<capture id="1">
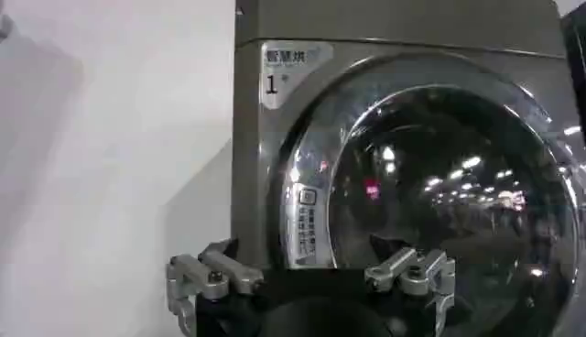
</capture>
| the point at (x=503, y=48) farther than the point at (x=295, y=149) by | 11.2 centimeters. |
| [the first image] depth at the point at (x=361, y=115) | 51.3 centimeters. |
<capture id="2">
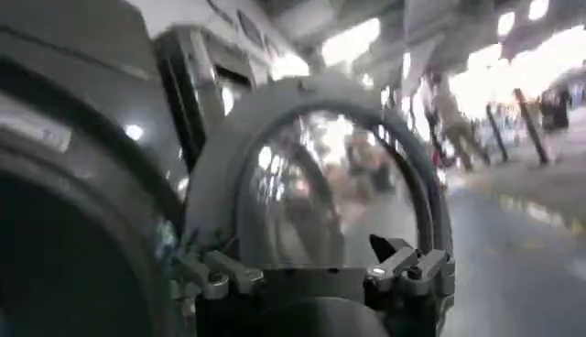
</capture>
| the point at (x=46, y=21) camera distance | 34.6 centimeters. |
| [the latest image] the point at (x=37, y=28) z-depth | 33.4 centimeters. |
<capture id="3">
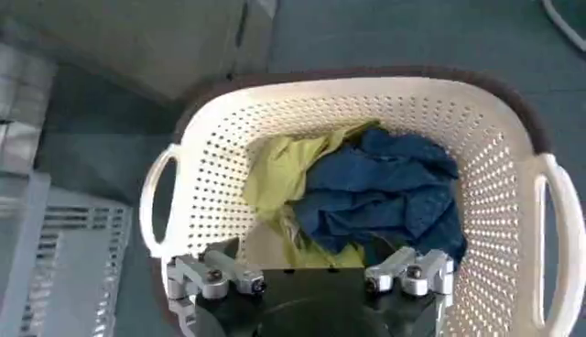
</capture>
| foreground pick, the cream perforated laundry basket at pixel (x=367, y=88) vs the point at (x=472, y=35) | The cream perforated laundry basket at pixel (x=367, y=88). |
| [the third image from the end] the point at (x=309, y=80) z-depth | 51.5 centimeters. |
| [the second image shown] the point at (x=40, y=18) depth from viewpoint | 34.2 centimeters. |
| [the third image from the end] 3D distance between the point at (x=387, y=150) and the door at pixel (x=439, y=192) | 12.8 centimeters. |
